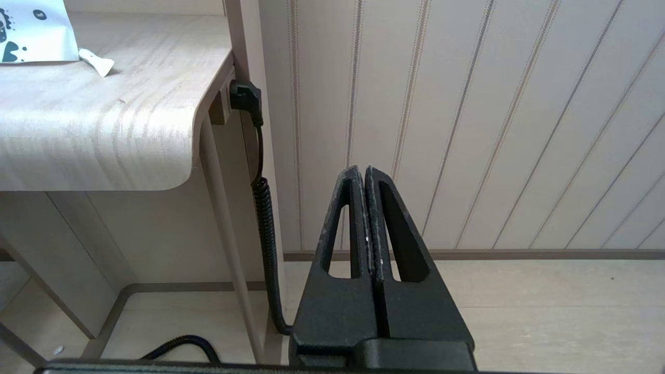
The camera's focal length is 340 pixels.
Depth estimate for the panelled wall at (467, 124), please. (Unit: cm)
80.8 centimetres
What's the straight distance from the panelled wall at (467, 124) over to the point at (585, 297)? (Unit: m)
0.672 metres
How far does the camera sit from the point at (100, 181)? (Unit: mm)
302 millimetres
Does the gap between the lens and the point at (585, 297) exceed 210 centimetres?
No
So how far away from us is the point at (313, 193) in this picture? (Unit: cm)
98.6 centimetres
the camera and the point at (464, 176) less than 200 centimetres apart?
Yes
